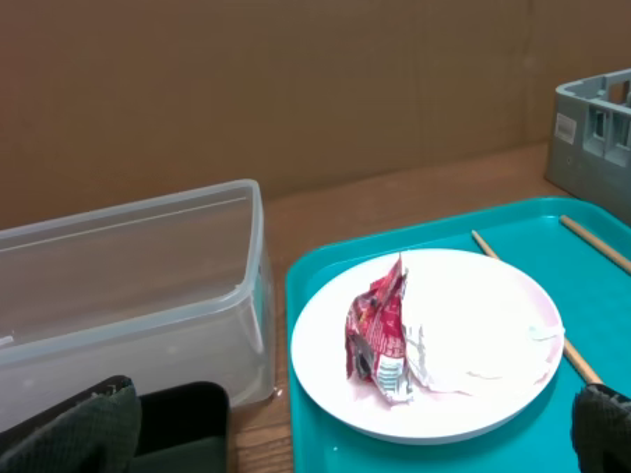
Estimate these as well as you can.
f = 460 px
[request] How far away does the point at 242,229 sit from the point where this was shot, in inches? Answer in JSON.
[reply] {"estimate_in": 16.9}
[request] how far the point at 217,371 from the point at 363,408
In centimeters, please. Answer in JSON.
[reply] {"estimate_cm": 9.4}
